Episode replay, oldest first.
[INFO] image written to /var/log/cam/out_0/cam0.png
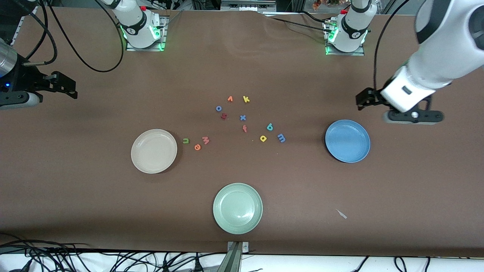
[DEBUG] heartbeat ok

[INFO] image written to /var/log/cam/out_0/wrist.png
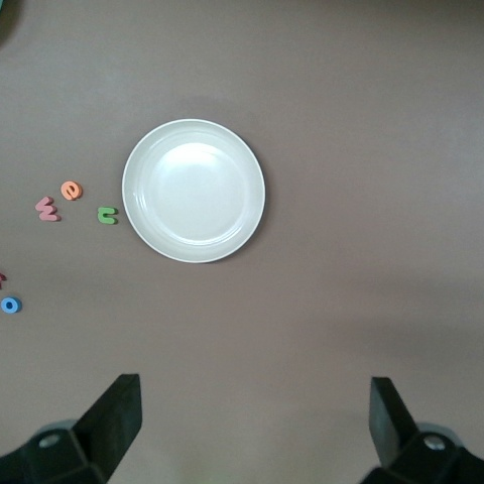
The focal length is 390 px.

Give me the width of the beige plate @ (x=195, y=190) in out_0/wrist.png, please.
200 mm
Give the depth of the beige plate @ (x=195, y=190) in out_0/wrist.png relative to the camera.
560 mm
